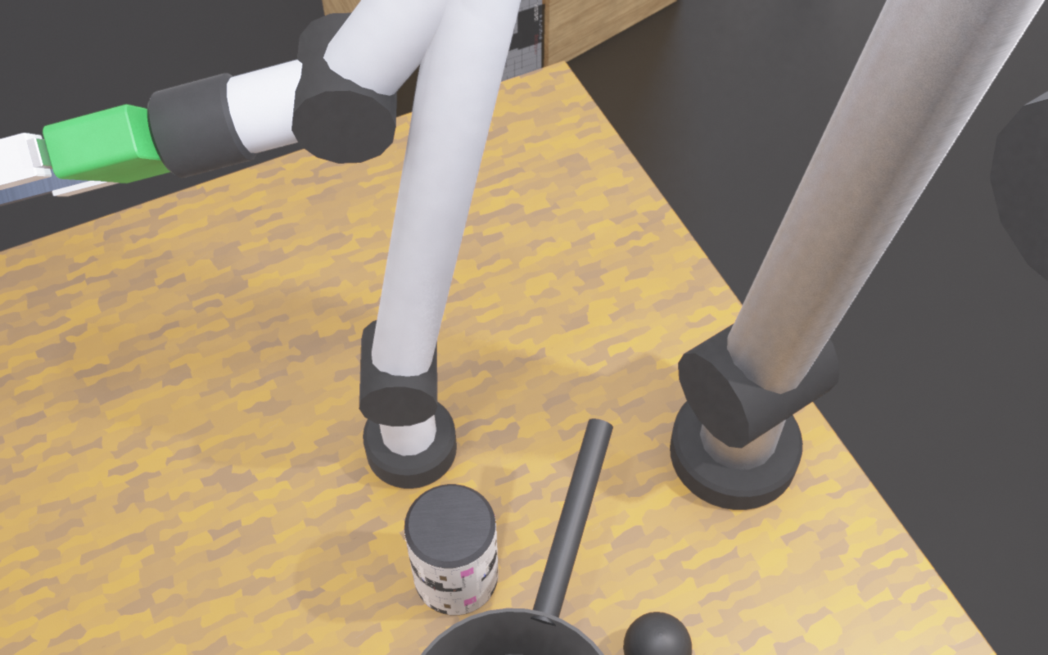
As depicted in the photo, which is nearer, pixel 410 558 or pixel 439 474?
pixel 410 558

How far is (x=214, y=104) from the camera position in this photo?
2.396 ft

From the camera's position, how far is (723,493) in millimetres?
1040

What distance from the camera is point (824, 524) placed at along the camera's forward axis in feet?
3.465

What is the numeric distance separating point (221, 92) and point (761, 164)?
70.14 inches

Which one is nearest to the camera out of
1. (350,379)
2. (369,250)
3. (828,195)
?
(828,195)

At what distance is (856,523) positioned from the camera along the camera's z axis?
105.7cm

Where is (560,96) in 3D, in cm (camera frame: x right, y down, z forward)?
(4.3, -27.1, 136.8)

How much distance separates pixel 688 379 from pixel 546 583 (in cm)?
20.8

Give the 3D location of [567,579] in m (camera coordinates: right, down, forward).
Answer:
(0.035, 0.200, 0.926)

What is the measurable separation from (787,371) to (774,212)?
1.452m

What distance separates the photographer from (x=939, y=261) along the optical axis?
2.230 m

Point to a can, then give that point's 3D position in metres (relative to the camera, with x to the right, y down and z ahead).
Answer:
(453,548), at (-0.056, 0.176, 0.925)

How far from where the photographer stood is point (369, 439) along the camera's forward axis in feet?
3.501

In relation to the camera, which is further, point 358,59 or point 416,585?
point 416,585

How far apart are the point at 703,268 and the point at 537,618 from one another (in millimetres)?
462

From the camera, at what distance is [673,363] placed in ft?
3.791

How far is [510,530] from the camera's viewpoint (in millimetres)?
1054
